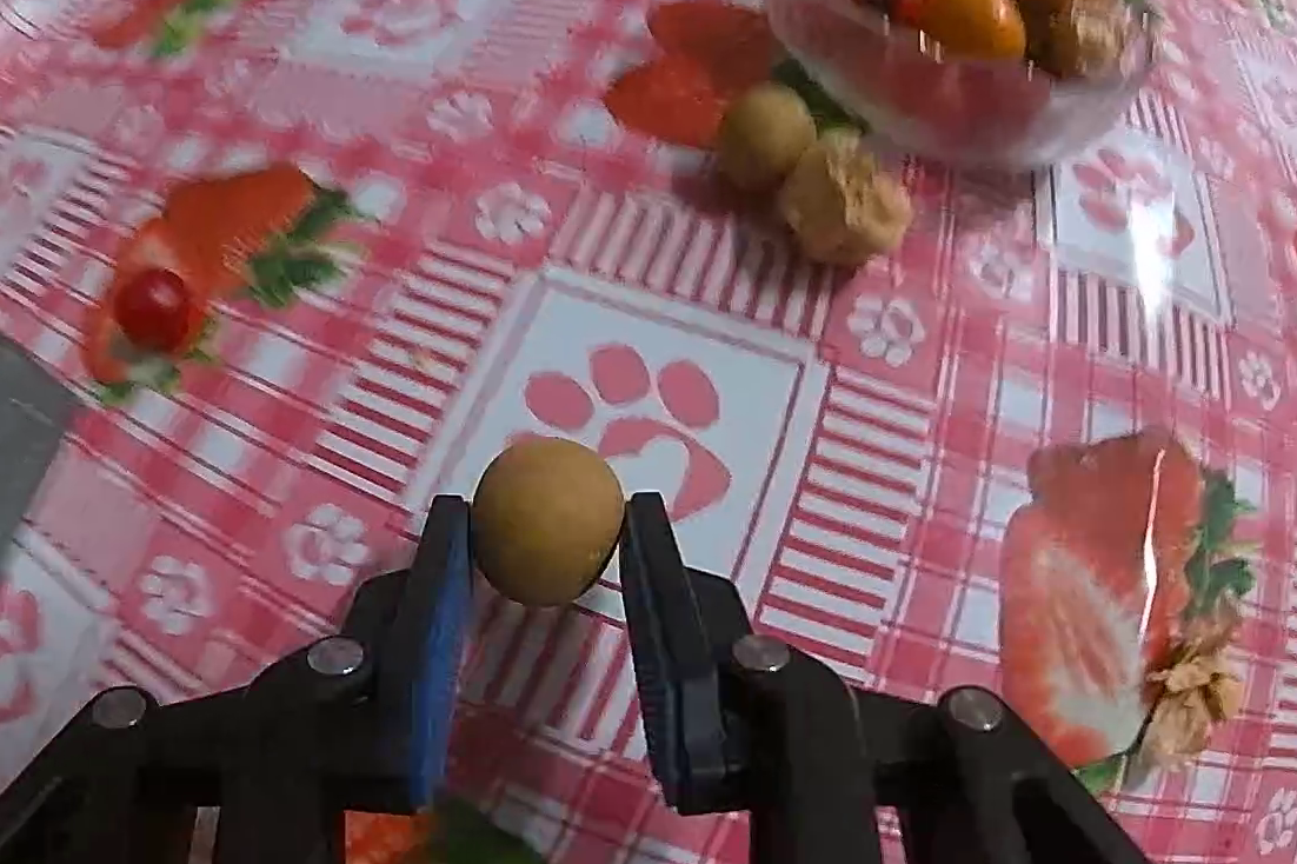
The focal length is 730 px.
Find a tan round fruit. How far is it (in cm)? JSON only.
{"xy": [549, 523], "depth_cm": 10.5}
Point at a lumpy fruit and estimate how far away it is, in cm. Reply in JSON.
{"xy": [843, 199], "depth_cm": 14.5}
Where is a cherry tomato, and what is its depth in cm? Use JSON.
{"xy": [154, 305], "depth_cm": 16.9}
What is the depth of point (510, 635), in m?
0.134
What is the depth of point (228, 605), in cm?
14.2
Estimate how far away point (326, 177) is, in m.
0.201
